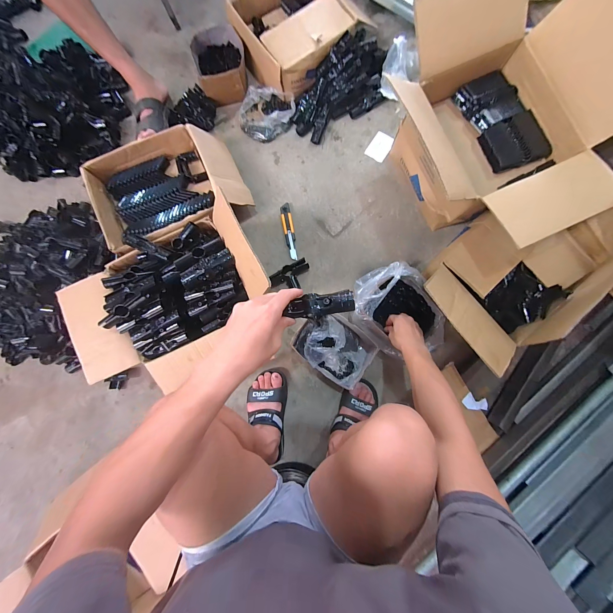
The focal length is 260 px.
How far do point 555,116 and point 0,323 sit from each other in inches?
61.60

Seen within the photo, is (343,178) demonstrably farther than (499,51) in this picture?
Yes

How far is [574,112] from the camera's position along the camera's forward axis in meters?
0.585

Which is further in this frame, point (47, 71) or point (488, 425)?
point (47, 71)

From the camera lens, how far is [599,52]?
0.527m

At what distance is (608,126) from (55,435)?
1579 millimetres

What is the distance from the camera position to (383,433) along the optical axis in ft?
1.153

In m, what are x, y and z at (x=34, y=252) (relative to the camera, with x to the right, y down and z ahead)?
(-0.811, -0.161, 0.771)

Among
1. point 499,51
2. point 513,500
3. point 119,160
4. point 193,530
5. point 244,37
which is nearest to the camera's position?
point 193,530

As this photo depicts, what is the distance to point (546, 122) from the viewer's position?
2.081 feet

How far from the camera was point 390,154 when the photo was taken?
0.845 metres

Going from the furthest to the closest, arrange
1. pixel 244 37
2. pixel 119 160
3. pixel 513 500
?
pixel 244 37, pixel 119 160, pixel 513 500

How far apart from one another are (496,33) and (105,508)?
1.072 metres

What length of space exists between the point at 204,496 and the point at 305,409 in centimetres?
40.5

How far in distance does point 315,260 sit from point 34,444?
991mm

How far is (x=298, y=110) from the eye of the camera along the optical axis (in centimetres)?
85.5

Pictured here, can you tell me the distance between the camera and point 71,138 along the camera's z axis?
83.5cm

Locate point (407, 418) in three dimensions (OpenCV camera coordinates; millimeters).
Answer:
(142, 158, 363)

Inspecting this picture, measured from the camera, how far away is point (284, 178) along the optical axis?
861mm

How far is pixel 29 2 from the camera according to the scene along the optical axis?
96.7 cm

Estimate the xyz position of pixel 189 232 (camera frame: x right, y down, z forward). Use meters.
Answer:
(-0.308, -0.196, 0.682)

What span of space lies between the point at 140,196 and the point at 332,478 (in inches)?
35.32

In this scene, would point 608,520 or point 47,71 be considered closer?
point 608,520
